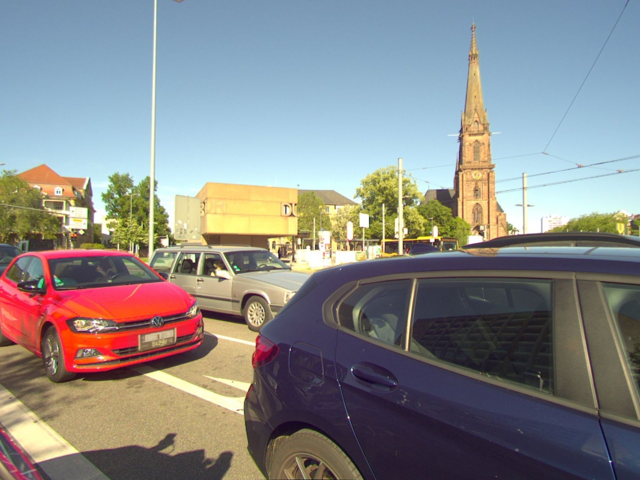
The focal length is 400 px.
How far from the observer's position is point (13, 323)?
5.15 metres

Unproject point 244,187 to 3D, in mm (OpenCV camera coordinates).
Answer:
(-7361, -4984, 38785)

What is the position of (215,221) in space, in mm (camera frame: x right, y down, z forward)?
(-9947, -1733, 37551)

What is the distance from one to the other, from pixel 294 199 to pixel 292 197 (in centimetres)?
34

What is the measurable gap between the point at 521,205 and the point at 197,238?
24.9 meters

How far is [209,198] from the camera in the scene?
37414 millimetres

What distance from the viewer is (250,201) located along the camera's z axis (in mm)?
38928

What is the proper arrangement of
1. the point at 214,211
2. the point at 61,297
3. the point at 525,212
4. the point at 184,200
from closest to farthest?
1. the point at 61,297
2. the point at 184,200
3. the point at 525,212
4. the point at 214,211

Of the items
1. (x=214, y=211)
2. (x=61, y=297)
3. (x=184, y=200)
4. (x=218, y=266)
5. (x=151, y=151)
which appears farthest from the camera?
(x=214, y=211)

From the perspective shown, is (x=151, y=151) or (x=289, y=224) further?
(x=289, y=224)

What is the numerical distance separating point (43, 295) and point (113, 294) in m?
0.83

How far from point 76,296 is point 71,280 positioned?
1623mm

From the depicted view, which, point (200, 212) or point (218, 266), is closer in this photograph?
point (218, 266)

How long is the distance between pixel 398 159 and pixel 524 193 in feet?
37.5

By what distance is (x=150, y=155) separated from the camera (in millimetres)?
16204

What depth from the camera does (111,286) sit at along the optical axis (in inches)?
198

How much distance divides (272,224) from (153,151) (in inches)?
935

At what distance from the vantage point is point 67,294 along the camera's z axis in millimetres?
4478

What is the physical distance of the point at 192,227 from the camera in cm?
1505

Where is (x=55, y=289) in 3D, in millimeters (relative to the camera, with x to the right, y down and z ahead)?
(-3125, 565, 4657)

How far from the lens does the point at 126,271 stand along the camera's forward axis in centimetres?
651

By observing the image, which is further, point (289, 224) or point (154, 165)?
point (289, 224)

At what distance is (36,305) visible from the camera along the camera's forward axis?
15.2 feet
